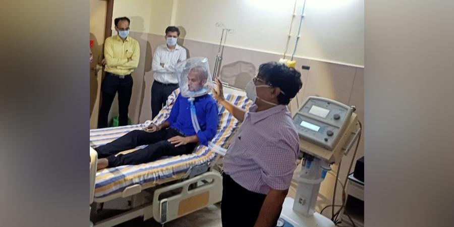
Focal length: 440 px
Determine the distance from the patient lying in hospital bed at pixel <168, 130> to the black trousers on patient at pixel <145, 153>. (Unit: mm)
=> 299 mm
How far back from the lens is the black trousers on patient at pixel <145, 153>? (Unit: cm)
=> 383 cm
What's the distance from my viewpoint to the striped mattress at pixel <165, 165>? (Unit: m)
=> 3.85 m
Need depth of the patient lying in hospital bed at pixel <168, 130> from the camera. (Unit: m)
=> 3.76 m
